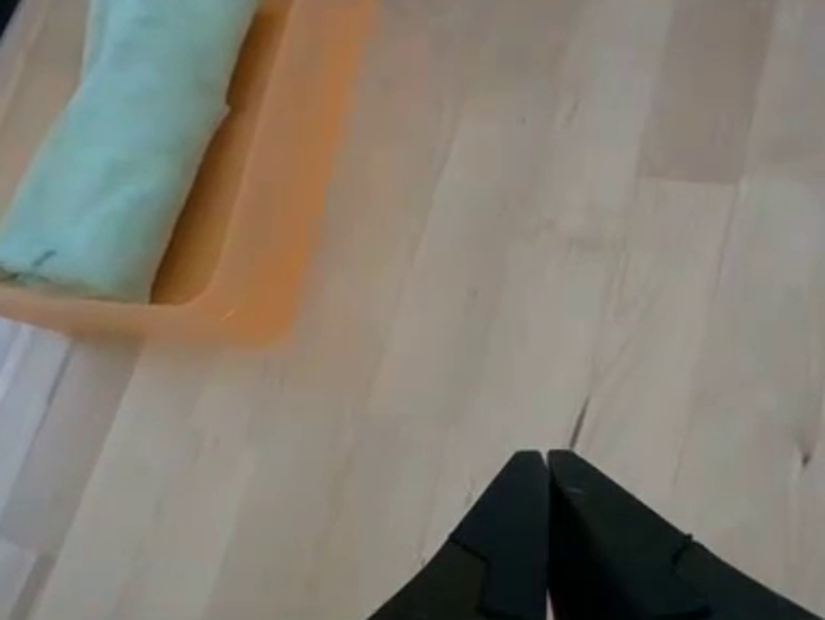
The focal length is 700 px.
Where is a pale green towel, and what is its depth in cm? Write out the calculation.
Location: (80, 243)
Edges: (66, 108), (199, 161)
Span in the image = √((199 − 66)² + (161 − 108)²) = 143 px
Actual span ≈ 7.6 cm
Distance = focal length × actual span ÷ span in the image = 700 × 7.6 ÷ 143 = 37.2 cm
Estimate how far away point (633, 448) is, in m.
0.284
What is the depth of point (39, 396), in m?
0.387
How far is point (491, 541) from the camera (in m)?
0.074
